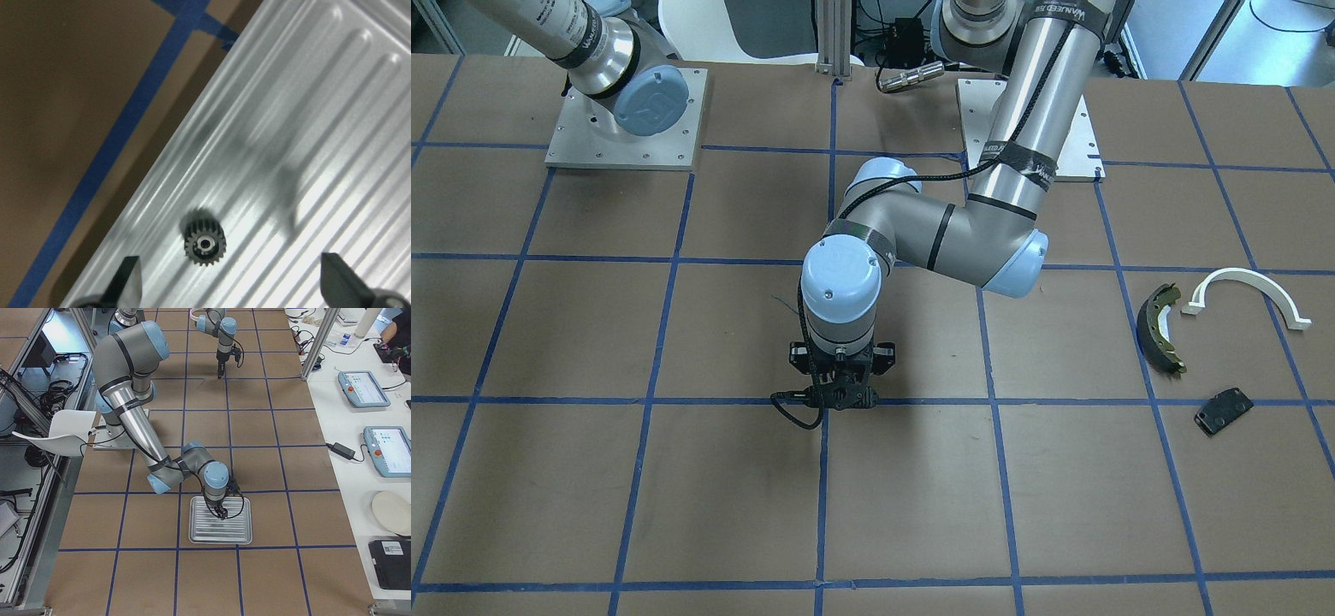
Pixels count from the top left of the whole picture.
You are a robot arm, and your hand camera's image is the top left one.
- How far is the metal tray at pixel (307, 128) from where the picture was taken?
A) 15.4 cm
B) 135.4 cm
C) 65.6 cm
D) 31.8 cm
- A)
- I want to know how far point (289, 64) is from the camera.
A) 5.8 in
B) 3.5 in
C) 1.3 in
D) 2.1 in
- A)
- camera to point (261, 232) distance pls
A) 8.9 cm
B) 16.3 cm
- B)
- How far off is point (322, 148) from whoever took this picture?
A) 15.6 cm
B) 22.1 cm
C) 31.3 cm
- A)
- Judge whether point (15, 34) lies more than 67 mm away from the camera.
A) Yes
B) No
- A)
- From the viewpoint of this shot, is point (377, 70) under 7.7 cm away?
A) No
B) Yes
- A)
